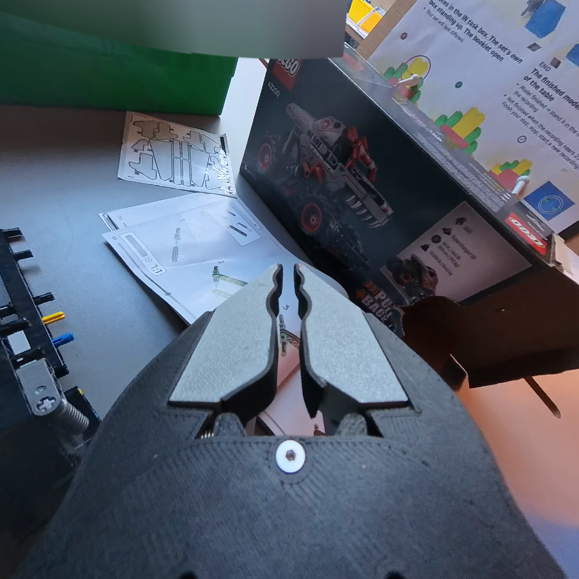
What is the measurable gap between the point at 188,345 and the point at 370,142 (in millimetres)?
186

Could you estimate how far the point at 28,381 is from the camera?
0.09 meters

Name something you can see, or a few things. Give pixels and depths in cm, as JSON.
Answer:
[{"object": "sticker sheet", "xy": [175, 153], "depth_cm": 26.8}, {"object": "open instruction booklet", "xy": [194, 251], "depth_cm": 21.1}, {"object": "green bin", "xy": [109, 72], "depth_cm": 23.1}]

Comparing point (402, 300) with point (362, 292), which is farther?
point (362, 292)

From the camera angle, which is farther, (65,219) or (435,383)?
(65,219)

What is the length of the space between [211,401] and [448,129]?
1.129ft

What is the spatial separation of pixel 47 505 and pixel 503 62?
1.490 ft

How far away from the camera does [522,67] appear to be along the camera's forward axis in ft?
0.77

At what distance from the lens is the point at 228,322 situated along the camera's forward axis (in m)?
0.09

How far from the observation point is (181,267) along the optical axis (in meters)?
0.20

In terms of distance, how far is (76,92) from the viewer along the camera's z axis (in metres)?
0.23

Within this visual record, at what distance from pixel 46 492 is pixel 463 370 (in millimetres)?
346

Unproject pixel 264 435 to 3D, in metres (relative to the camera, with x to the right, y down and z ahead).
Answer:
(-0.017, 0.098, 0.163)

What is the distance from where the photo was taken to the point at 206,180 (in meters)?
0.27

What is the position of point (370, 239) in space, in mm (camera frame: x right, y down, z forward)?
(69, -42, 208)

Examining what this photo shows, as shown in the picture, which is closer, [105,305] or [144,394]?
[144,394]

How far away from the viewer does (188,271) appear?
0.638ft

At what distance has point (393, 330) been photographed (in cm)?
21.2
